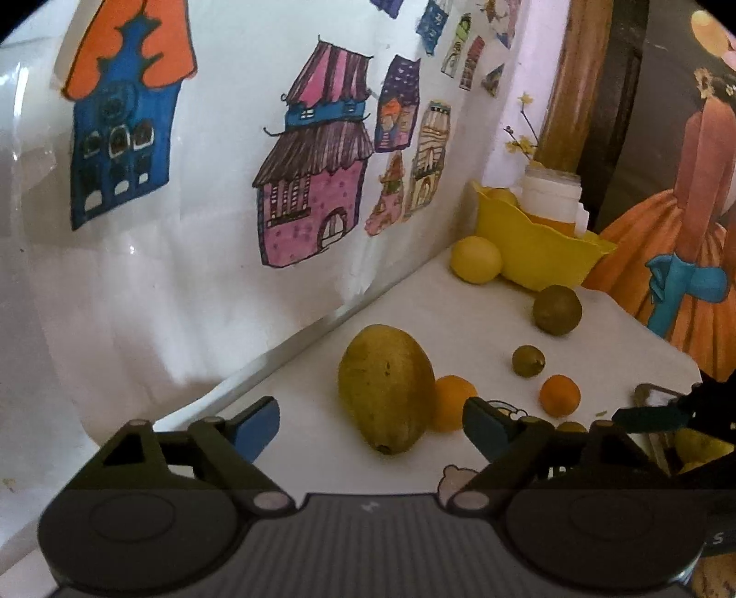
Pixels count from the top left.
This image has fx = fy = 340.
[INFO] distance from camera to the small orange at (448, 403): 19 centimeters
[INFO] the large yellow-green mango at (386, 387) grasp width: 5 centimeters
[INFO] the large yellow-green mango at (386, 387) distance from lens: 16 centimeters
